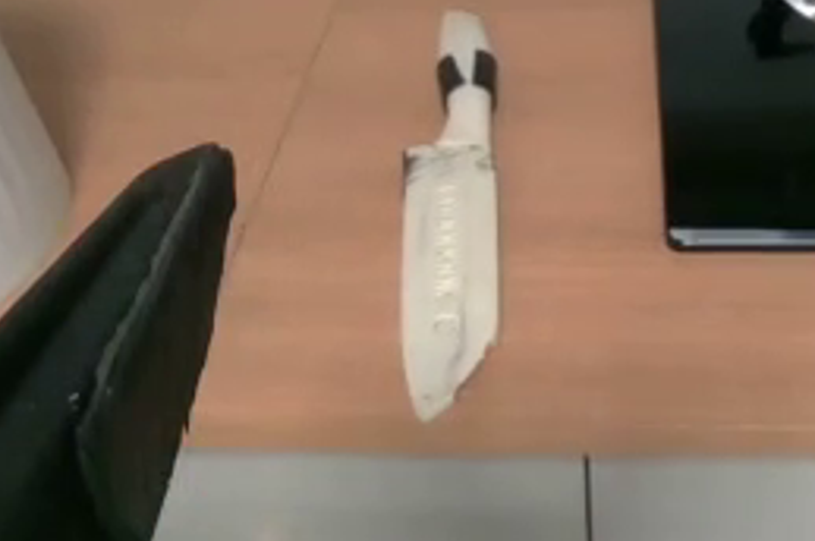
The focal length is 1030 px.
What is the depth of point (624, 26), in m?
0.537
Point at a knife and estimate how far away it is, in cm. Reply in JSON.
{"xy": [451, 224], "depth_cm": 42.1}
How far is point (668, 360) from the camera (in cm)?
37.7
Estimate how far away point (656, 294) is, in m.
0.400
